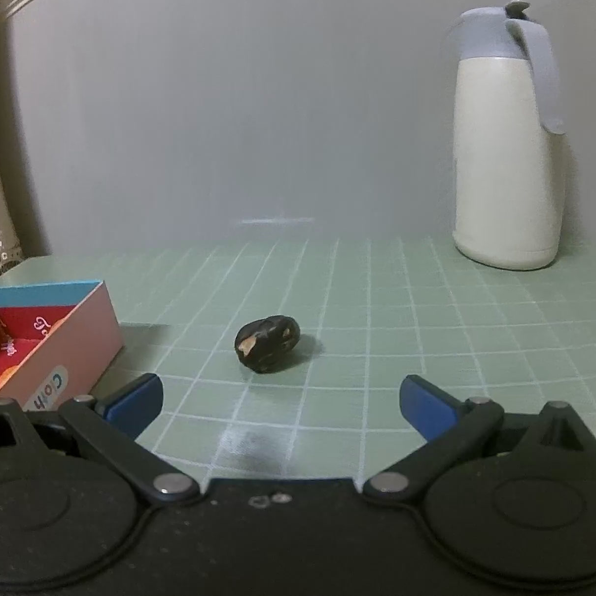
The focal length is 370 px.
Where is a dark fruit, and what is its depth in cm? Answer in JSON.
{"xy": [268, 343], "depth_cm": 22.5}
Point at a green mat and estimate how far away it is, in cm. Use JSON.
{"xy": [439, 351], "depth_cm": 23.4}
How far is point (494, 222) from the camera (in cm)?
31.1
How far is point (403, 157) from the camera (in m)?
0.422
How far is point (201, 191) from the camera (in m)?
0.509
